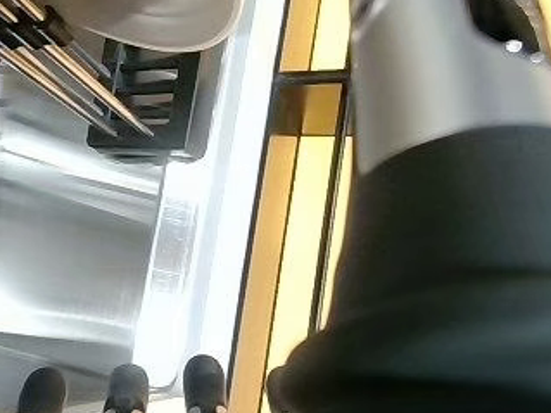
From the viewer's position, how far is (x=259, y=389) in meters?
0.458

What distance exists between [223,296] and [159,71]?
0.603 feet

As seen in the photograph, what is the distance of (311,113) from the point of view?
0.514 m

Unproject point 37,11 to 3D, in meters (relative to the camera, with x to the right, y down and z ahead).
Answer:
(-0.107, -0.089, 0.231)

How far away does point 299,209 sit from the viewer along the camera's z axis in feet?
1.634

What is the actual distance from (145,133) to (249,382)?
9.24 inches

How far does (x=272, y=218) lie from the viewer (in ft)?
1.631

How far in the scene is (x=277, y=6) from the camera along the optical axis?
48.9 cm

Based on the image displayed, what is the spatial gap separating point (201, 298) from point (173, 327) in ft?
0.141

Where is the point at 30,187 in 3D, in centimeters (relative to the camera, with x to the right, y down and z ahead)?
(-20.1, -1.7, 41.0)

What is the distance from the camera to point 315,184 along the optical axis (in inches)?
19.78

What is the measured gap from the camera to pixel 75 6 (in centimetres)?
23.3

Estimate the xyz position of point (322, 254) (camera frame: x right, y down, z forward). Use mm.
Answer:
(39, 43, 481)

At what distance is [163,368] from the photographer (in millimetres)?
367

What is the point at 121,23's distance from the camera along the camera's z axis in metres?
0.231
